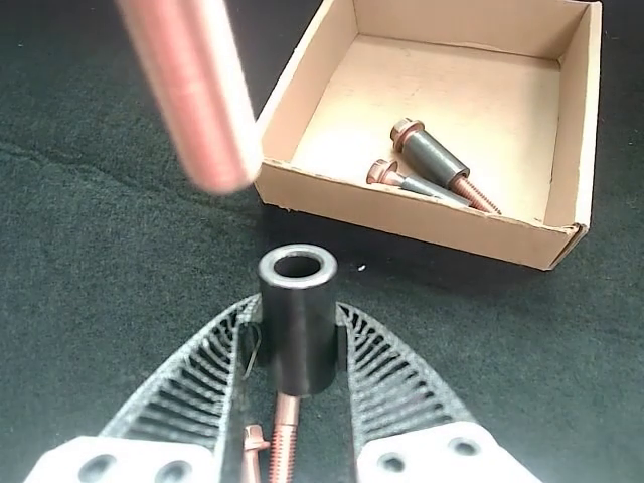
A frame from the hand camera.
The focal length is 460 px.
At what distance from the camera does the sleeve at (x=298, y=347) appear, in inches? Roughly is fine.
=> 5 in
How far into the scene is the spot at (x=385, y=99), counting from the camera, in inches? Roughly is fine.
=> 11 in
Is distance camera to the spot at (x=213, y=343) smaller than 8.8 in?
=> yep
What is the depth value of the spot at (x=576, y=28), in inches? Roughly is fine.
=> 10 in
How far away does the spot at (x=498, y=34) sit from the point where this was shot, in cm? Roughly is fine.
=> 28 cm
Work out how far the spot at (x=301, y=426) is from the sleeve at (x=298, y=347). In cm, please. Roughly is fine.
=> 11 cm
